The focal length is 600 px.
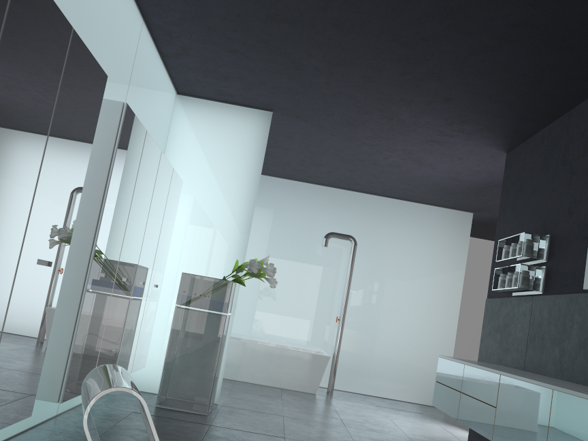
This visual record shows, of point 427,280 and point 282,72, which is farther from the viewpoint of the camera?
point 427,280

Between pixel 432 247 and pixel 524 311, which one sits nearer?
pixel 524 311

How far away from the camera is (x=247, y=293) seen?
37.2ft

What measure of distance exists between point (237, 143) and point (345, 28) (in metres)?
2.82

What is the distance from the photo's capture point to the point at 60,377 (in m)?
4.23

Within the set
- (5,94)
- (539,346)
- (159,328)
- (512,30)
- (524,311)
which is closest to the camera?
(5,94)

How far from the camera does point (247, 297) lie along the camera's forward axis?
11336 millimetres

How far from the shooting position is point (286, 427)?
667 cm

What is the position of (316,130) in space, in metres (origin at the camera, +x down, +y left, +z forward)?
(-1.25, -0.31, 8.39)

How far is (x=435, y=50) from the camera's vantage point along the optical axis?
547 cm

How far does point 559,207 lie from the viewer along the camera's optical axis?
6033mm

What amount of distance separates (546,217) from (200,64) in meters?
4.10

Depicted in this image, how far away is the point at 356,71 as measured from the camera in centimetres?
623

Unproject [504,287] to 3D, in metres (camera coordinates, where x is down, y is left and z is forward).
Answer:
(0.75, -2.34, 6.65)

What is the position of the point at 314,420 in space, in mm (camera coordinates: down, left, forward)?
(2478, -248, 7384)

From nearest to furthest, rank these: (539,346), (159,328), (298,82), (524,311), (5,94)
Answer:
(5,94)
(539,346)
(524,311)
(298,82)
(159,328)

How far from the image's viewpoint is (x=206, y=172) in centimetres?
776

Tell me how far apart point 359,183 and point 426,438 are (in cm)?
493

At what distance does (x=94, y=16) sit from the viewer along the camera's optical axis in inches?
185

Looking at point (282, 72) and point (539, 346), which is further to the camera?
point (282, 72)

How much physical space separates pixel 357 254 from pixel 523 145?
4729 millimetres

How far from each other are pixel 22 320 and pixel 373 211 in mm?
8890

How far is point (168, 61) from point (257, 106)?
4.55 feet
